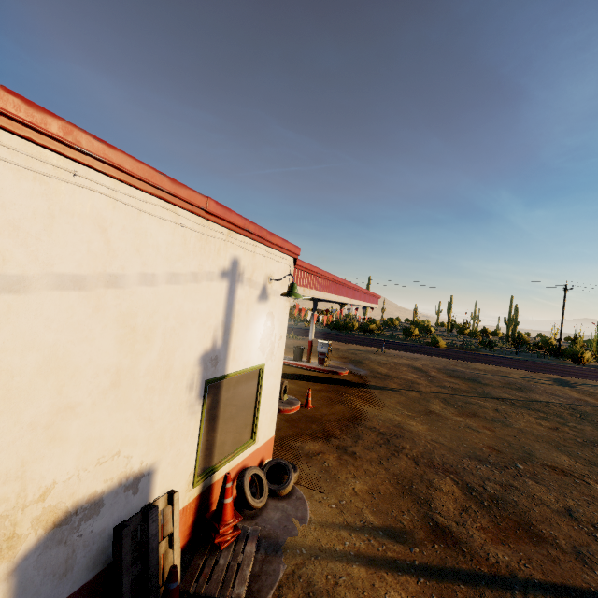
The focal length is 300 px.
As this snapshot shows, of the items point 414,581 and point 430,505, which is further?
point 430,505

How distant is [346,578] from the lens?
13.8 ft

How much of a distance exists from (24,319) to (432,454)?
9431mm

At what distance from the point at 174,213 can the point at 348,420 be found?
913 cm

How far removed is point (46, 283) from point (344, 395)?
40.3ft

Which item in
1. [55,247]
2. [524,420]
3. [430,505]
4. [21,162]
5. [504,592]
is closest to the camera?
[21,162]

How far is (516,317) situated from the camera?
48.1 metres

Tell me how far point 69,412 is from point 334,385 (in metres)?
12.8

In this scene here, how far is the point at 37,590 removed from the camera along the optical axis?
103 inches

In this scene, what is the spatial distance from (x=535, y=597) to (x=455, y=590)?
3.79 ft

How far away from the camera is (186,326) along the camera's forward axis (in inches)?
154

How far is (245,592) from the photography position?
387 cm

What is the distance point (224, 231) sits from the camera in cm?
443

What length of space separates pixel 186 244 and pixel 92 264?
118 cm

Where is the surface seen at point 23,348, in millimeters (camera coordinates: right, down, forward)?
(-2155, 392, 2342)

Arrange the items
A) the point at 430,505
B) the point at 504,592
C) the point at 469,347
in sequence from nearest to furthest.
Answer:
1. the point at 504,592
2. the point at 430,505
3. the point at 469,347

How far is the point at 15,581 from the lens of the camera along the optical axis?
2.46 meters

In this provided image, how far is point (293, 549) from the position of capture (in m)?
4.64

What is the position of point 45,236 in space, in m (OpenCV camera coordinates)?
(-2.03, -0.50, 2.39)

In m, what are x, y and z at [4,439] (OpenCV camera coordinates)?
(-2.26, 1.08, 2.29)

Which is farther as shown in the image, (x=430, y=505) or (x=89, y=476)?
(x=430, y=505)

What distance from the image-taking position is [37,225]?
7.68 ft

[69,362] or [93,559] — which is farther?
[93,559]
